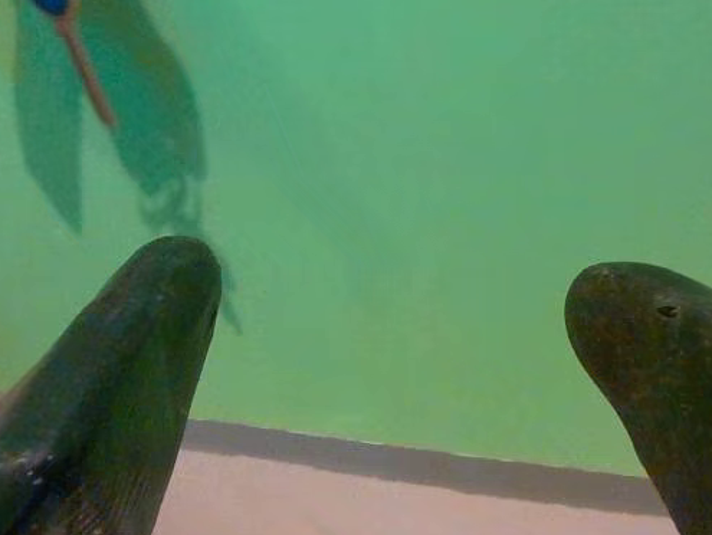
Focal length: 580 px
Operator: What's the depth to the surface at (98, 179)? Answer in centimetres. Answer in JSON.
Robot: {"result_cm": 22}
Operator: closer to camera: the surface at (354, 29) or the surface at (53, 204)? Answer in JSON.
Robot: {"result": "surface at (354, 29)"}
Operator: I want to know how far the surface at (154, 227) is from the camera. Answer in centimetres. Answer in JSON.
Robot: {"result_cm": 23}
